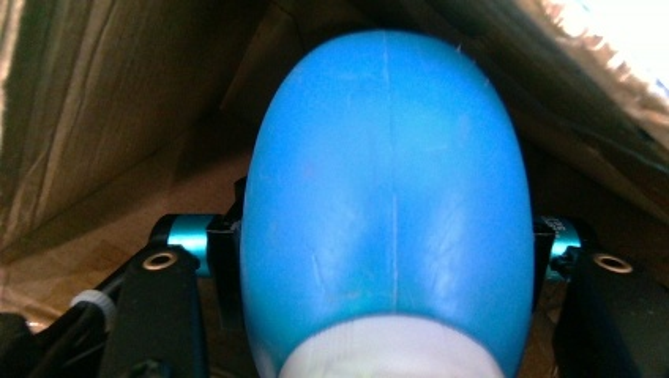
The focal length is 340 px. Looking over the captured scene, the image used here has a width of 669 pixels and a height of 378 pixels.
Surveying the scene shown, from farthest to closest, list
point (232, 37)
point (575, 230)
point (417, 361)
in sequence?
point (232, 37) > point (575, 230) > point (417, 361)

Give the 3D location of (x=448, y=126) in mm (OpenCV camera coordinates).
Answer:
(23, -13, 70)

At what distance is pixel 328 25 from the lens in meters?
0.187

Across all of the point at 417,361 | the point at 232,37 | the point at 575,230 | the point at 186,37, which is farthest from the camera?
the point at 232,37

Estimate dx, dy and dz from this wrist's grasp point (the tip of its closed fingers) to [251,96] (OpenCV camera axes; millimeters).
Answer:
(-59, -62, 90)

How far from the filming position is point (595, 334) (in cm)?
6.1

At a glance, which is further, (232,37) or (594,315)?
(232,37)

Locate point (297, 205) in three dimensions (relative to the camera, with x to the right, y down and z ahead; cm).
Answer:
(-0.7, 0.3, 6.8)

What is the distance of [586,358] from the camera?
0.064 m

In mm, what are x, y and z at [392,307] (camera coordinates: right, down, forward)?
(10, 21, 61)

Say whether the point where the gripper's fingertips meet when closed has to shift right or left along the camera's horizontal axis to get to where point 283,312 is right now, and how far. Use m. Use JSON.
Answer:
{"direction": "left", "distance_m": 0.019}

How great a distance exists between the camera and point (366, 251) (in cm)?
6.4

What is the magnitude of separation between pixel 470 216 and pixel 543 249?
3.2 centimetres

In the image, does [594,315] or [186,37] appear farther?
[186,37]

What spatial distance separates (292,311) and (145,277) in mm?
30

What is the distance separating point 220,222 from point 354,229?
40 millimetres

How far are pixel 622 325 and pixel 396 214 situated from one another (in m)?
0.042

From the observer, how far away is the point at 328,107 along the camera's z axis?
0.236ft

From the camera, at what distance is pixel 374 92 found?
72 millimetres

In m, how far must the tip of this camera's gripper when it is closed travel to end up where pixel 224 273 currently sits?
0.049

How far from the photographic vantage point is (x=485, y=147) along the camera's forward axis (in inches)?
2.79

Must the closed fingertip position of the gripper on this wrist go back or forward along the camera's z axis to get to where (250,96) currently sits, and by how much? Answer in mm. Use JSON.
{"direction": "forward", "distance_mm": 90}

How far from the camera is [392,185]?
0.066 m

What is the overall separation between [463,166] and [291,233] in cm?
3.7

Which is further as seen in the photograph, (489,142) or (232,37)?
(232,37)

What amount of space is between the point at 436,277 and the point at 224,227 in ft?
0.170

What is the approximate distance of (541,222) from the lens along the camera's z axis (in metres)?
0.089
